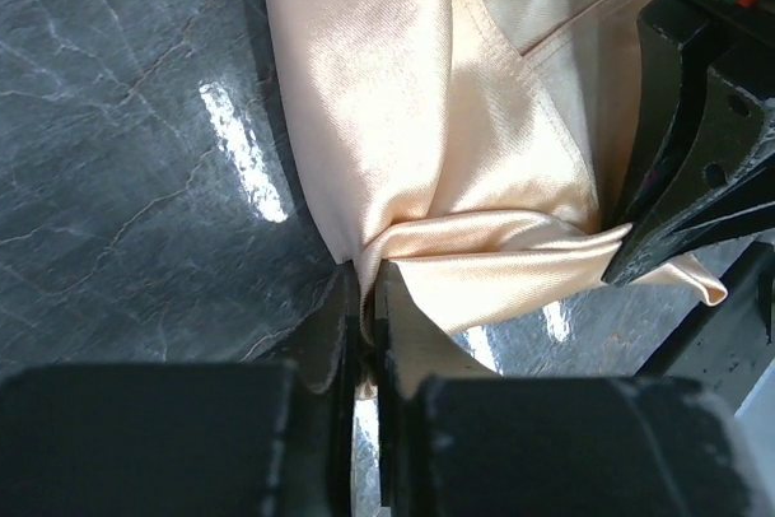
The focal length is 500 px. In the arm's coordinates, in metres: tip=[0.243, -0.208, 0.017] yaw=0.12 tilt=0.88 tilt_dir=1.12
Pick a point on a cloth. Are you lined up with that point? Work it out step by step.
Cloth: at (504, 74)
Where the gripper would land if lowered straight down: (351, 267)
Error right in the image ≈ 0.054 m
Error up in the image ≈ 0.061 m
Image right, in the arm's axes = (cos(yaw), sin(yaw)) = (cos(0.12), sin(0.12)) = (0.993, 0.120)
Image up, in the arm's axes = (-sin(yaw), cos(yaw)) = (-0.120, 0.993)
Move = error right * image right + error up * image up = 0.054 * (0.993, 0.120) + 0.061 * (-0.120, 0.993) = (0.046, 0.067) m
New position = tip + move = (0.243, -0.208) + (0.046, 0.067) = (0.289, -0.141) m
Length of the move = sqrt(0.046^2 + 0.067^2) = 0.081 m
Lined up (within 0.02 m)? 0.081 >= 0.02, so no
